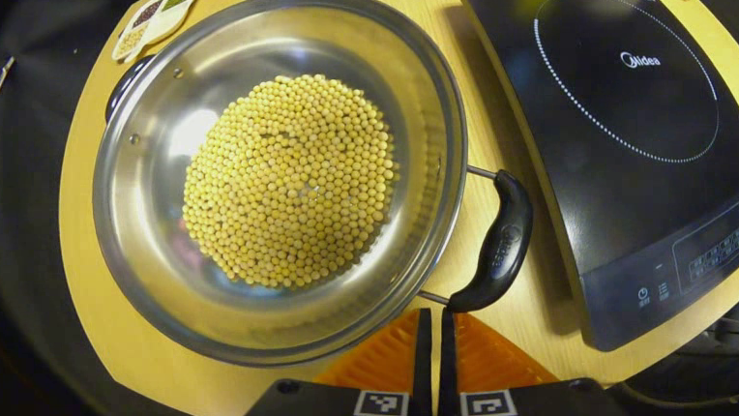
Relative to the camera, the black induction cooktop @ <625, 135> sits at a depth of 5.8 inches.
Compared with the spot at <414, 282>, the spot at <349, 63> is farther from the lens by 3.0 inches.
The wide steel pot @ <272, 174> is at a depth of 8.9 inches.
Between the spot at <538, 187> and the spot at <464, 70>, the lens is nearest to the spot at <538, 187>.
